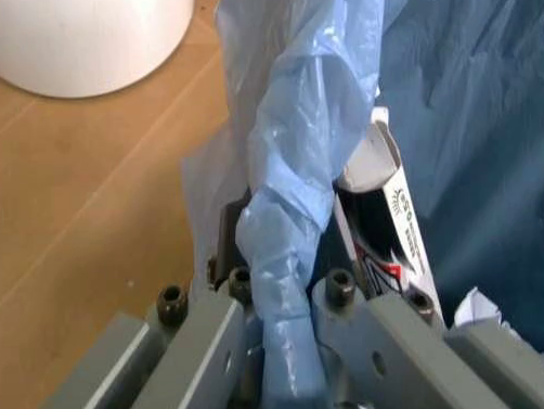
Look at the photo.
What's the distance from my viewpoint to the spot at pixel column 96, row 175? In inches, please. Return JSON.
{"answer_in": 16.3}
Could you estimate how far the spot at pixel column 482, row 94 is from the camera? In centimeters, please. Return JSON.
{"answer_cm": 19.4}
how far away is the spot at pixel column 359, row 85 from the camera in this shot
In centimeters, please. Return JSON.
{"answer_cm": 9.8}
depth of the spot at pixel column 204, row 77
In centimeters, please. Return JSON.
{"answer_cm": 50.5}
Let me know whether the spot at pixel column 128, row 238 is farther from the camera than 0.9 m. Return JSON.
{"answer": false}
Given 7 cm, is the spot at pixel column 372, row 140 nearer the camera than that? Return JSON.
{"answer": false}
